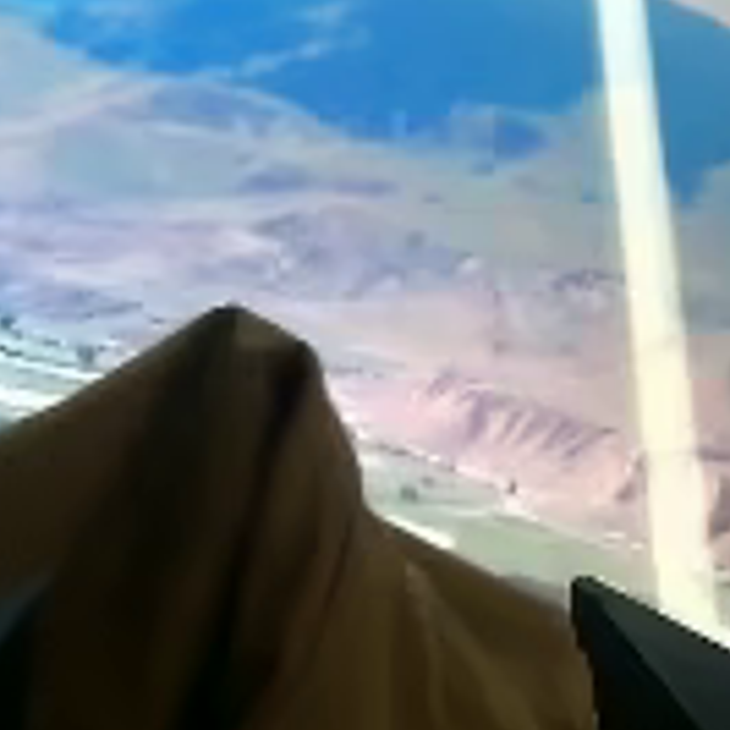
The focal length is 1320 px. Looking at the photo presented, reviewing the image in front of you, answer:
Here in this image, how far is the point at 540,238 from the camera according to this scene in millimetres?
518

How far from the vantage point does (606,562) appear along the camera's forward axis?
47.3cm

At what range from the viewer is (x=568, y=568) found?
462 millimetres

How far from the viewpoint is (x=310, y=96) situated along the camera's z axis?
482 mm

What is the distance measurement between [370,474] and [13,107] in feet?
0.538

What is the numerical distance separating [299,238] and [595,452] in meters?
0.137

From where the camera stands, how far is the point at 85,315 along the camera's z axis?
39.9 cm

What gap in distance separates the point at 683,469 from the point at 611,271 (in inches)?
3.28

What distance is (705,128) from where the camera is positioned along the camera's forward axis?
60.0cm

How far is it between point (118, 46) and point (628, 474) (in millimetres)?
240

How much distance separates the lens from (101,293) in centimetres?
40.5

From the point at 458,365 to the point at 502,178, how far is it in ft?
0.293

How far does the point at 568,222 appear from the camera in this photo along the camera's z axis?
1.739ft

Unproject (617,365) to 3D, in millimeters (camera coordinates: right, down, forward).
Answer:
(97, 0, 514)

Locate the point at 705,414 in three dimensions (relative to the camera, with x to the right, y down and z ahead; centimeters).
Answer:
(13.4, 2.0, 52.9)

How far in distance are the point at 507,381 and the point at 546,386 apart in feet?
0.059

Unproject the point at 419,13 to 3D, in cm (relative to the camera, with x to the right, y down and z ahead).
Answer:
(2.2, -14.0, 53.1)

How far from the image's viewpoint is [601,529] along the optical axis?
1.567ft
